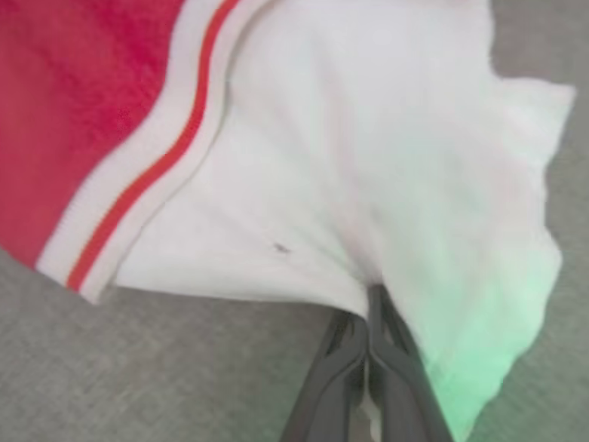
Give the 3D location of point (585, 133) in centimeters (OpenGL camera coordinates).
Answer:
(11.8, 3.6, -13.6)

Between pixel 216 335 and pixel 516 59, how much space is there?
0.502 feet

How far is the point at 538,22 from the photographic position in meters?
0.146

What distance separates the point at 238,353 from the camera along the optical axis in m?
0.119

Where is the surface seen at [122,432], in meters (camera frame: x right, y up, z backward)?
(-0.050, -0.062, -0.116)

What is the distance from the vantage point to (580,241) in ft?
0.413

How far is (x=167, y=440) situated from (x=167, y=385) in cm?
1.6

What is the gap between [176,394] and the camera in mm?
117

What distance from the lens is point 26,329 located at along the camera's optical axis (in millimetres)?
120

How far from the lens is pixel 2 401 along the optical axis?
11.8 centimetres

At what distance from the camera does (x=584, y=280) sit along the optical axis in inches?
4.85

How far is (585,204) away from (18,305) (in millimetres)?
195

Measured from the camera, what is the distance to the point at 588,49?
0.480 ft

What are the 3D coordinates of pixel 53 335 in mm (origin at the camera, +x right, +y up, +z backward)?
(-70, -34, -119)

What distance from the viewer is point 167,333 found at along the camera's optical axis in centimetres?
11.9

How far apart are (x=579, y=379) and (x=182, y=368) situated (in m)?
0.135

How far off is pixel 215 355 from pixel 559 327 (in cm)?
11.9
